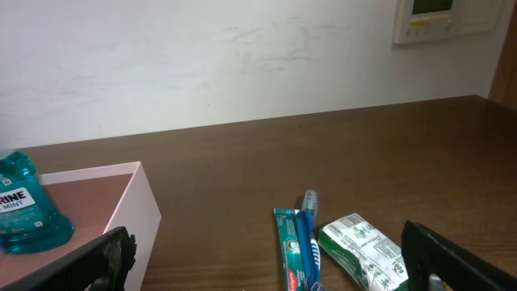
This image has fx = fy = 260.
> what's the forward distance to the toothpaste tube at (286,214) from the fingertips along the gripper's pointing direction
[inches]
7.5 inches or so.
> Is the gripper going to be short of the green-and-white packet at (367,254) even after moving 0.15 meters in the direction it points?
No.
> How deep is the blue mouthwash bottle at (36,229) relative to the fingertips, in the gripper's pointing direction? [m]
The blue mouthwash bottle at (36,229) is 0.166 meters ahead.
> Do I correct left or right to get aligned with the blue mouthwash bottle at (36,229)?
Left, judging by the image.
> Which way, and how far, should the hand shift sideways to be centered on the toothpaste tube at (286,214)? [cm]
From here, 3.6 centimeters to the right.
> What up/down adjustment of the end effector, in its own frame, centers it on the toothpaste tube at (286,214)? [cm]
For the arm to point straight at the toothpaste tube at (286,214), its up/down shift in the tool frame is 14.5 centimeters down.
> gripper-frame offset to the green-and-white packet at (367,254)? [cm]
The hand-frame displacement from the fingertips to the green-and-white packet at (367,254) is 10.4 centimeters to the right, 12.4 centimeters down and 10.9 centimeters forward.
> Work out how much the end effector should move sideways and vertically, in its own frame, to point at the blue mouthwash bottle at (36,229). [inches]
To center the blue mouthwash bottle at (36,229) on the tool axis, the gripper moves 10.4 inches to the left and 5.9 inches down.
